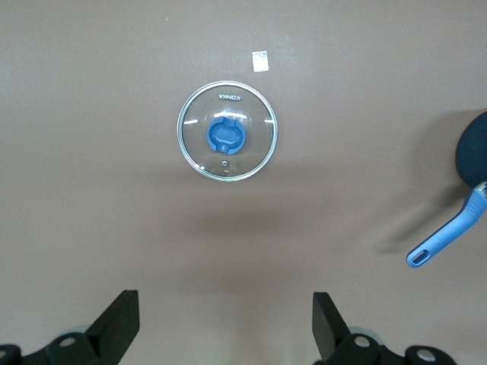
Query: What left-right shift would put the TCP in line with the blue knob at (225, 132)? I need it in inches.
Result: 0.9 in left
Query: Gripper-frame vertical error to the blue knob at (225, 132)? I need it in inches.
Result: 4.7 in up
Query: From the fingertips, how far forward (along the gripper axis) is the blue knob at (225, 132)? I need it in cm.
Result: about 31.7 cm
